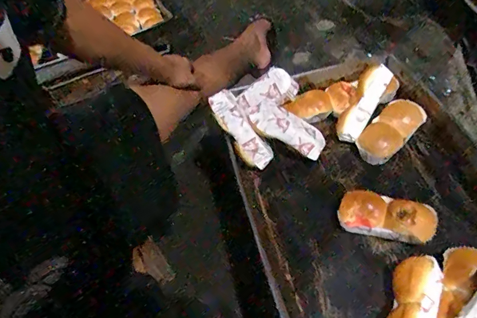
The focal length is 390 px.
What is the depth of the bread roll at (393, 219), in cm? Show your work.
Edge pixels: (338, 208), (437, 227)
Real size ≈ 15.7 cm
Size in the image = √((437 − 338)² + (227 − 208)²) = 101 px
Distance = focal length × real size ÷ size in the image = 390 × 15.7 ÷ 101 = 60.6 cm
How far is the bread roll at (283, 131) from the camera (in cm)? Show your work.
Edge pixels: (249, 114), (322, 150)
Real size ≈ 14.4 cm
Size in the image = √((322 − 249)² + (150 − 114)²) = 81 px
Distance = focal length × real size ÷ size in the image = 390 × 14.4 ÷ 81 = 69.3 cm
